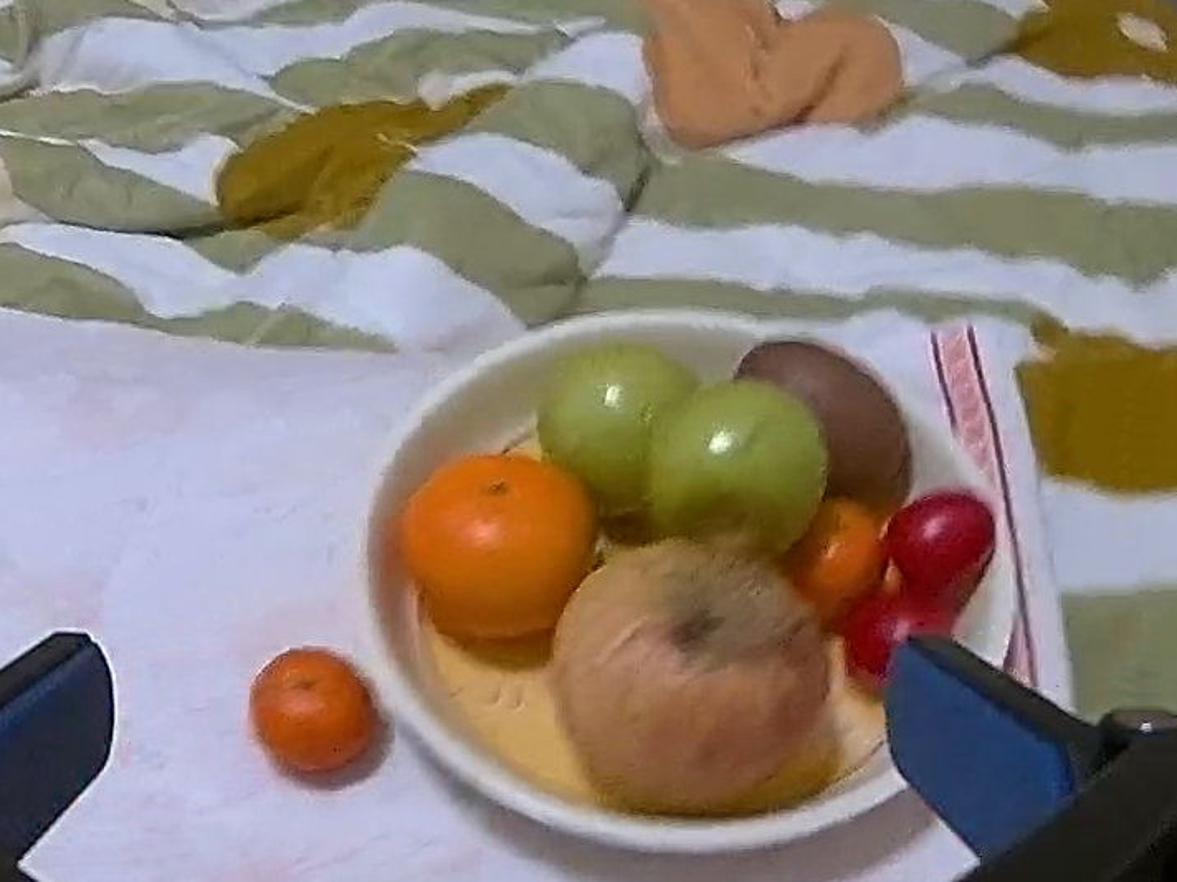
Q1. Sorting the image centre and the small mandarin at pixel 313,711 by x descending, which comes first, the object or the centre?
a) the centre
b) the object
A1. a)

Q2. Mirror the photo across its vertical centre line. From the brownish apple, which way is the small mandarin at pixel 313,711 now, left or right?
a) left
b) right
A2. b)

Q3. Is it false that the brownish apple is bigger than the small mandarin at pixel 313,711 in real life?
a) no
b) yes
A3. a)

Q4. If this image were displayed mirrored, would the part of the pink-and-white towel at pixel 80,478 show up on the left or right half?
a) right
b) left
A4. a)

